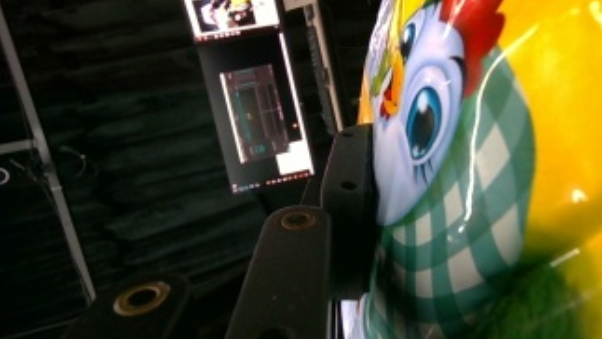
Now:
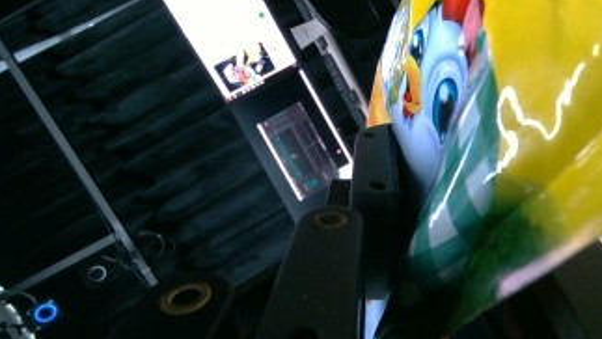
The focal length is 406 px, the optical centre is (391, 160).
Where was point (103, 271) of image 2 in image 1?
[6, 175]
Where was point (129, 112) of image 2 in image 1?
[89, 20]
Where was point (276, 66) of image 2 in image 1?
[258, 21]
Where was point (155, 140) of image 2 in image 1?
[109, 57]
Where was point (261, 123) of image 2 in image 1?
[225, 74]
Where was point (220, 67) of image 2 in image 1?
[199, 4]
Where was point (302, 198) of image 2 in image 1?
[245, 161]
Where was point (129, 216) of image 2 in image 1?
[55, 127]
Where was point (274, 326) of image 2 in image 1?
on the gripper
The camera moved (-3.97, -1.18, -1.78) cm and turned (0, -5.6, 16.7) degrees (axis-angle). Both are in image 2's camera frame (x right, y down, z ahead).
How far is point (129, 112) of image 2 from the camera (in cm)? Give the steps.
Same point in image 1: (89, 20)
Lens distortion: small
With the camera's turn undone = (89, 20) rotated by (0, 5.6, -16.7) degrees = (121, 110)
Shift in x = 121 − 129 = -8 px, too small to triangulate
Depth ≈ 242.6 cm
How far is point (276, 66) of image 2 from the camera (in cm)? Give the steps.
Same point in image 1: (258, 21)
Lens distortion: small
With the camera's turn undone = (258, 21) rotated by (0, 5.6, -16.7) degrees = (267, 62)
Shift in x = 267 − 276 = -9 px, too small to triangulate
Depth ≈ 184.4 cm
